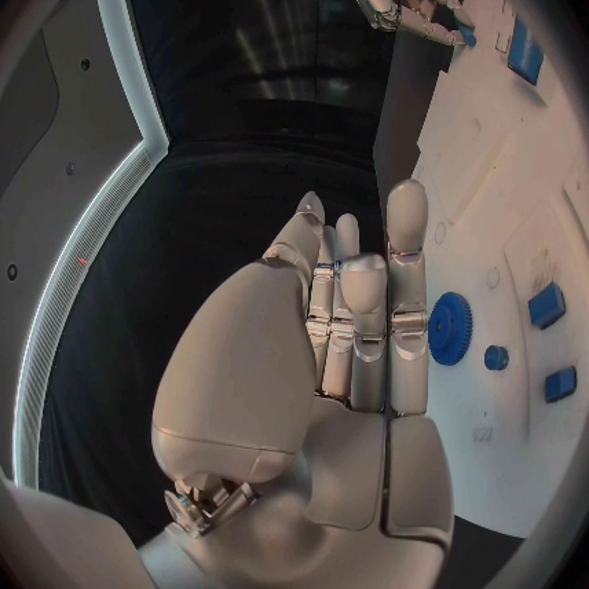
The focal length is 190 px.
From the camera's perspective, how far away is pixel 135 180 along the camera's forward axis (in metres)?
1.180

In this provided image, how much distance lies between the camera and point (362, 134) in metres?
1.021

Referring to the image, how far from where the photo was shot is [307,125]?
3.572 ft

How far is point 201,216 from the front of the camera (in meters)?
0.923

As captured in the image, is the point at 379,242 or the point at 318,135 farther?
the point at 318,135

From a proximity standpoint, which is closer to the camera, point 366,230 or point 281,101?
point 366,230

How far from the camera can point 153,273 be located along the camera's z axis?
32.04 inches

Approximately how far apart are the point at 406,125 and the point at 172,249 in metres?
1.053

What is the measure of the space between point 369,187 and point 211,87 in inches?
50.43

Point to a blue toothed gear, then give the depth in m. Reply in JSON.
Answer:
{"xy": [449, 329], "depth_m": 0.140}

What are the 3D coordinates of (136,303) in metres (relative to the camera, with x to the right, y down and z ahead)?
(-0.802, 0.045, 0.751)

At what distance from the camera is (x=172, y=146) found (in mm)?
1407

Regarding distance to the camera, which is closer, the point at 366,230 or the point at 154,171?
the point at 366,230

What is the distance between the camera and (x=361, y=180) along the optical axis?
0.937 m

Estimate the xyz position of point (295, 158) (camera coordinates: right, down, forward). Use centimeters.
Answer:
(1.0, -67.0, 104.1)

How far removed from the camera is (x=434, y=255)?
19.9 cm

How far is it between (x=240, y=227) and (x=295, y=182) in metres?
0.364

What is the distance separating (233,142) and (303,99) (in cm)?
60.0
